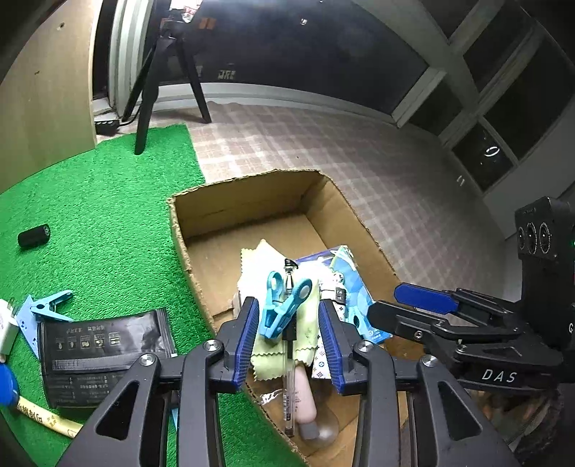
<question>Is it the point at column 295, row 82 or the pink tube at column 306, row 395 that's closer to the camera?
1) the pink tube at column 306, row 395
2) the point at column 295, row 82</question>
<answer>1) the pink tube at column 306, row 395</answer>
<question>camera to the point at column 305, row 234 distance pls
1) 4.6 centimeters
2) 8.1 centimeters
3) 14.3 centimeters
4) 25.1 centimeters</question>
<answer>4) 25.1 centimeters</answer>
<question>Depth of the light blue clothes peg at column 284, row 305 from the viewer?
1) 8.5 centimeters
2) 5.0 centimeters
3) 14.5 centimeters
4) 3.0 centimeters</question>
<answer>3) 14.5 centimeters</answer>
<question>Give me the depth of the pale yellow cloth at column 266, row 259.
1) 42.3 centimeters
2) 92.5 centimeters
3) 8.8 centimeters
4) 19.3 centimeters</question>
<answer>4) 19.3 centimeters</answer>
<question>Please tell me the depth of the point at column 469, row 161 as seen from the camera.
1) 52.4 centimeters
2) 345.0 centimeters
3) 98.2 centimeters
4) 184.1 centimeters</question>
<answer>3) 98.2 centimeters</answer>
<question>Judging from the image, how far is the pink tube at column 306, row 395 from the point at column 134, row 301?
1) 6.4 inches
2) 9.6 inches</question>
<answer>1) 6.4 inches</answer>
